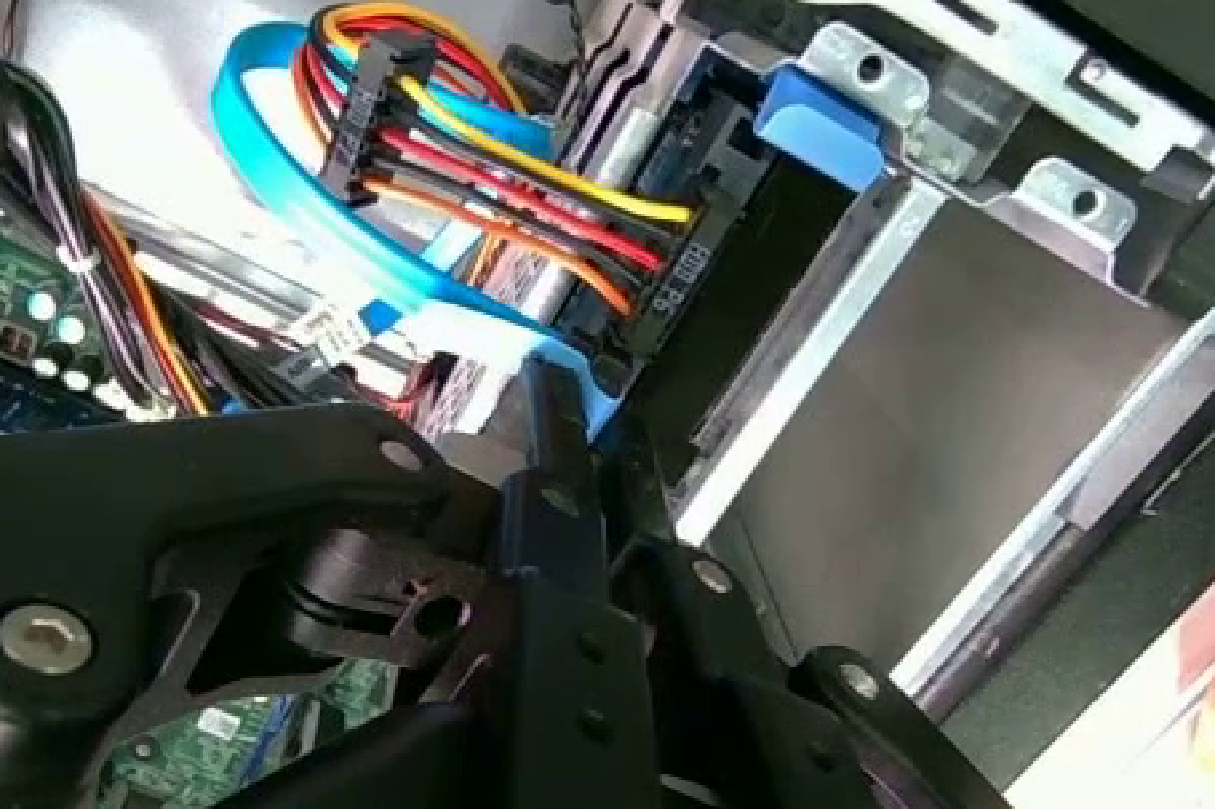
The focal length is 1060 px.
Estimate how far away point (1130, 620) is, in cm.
15.5
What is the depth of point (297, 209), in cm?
14.8
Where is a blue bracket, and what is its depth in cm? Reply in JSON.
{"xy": [807, 118], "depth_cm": 13.3}
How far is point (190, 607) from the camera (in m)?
0.094
